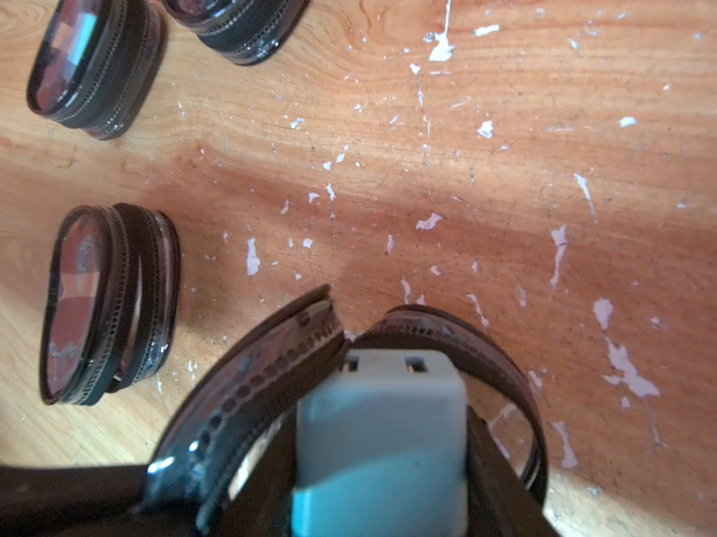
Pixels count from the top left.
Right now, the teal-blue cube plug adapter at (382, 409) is 2.6 cm from the gripper tips.
